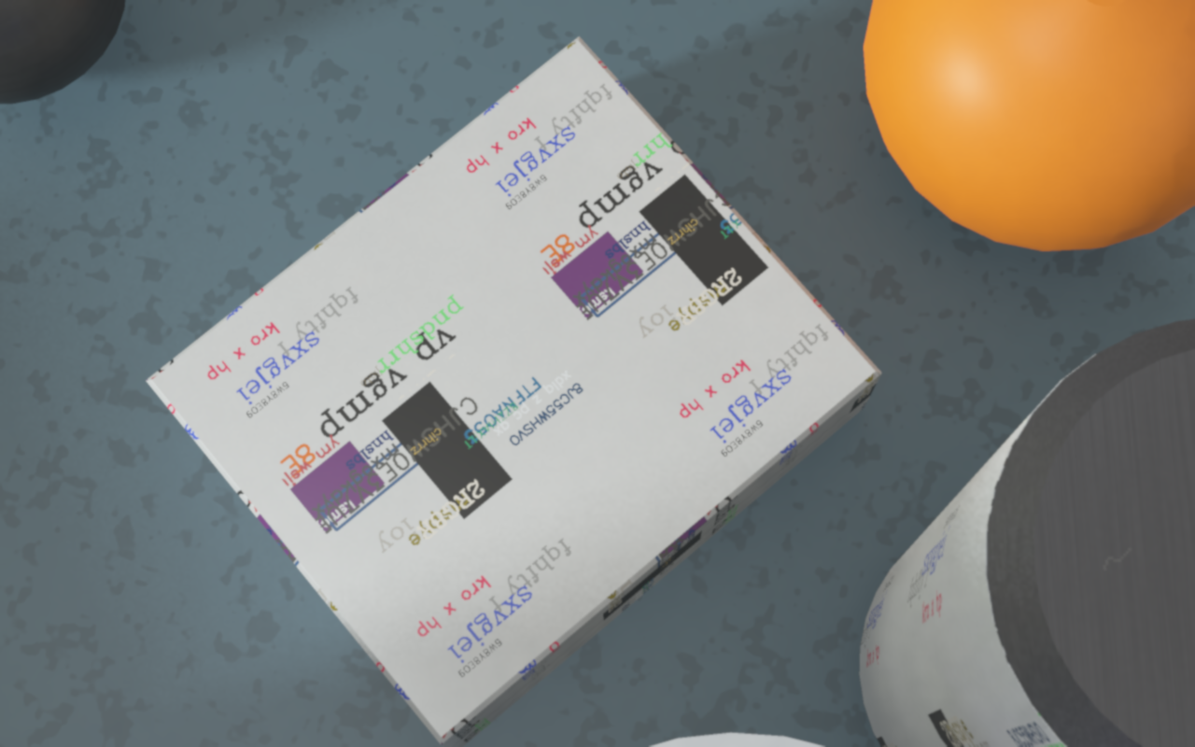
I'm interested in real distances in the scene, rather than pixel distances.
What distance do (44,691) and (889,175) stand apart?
16.8cm

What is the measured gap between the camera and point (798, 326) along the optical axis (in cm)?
32.3

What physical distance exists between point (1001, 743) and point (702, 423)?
0.095m

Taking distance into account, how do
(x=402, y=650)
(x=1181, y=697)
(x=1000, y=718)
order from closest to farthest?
(x=1181, y=697) → (x=1000, y=718) → (x=402, y=650)

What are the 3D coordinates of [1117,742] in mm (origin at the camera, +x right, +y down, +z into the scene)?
(52, 37, 205)

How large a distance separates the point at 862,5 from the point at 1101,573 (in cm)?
17.9

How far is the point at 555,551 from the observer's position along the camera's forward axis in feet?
1.037

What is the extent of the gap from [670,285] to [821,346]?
1.01 inches

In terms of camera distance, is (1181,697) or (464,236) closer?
(1181,697)

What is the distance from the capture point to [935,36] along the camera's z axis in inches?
12.24

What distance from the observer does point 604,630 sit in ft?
1.119

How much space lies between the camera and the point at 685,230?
0.327 m

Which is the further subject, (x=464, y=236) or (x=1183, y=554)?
(x=464, y=236)

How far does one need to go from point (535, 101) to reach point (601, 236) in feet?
0.083

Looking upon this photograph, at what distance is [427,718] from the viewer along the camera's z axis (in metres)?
0.311

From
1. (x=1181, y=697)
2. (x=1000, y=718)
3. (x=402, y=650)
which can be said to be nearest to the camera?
(x=1181, y=697)

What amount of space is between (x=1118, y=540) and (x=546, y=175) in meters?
0.144

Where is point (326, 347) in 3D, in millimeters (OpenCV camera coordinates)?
(-43, -4, 324)

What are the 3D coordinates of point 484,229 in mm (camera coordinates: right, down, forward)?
(-18, -23, 328)

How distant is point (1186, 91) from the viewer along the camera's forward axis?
0.997 feet

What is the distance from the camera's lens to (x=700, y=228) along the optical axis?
0.327m

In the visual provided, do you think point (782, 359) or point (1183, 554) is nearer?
point (1183, 554)

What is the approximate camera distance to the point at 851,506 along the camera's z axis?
1.132ft
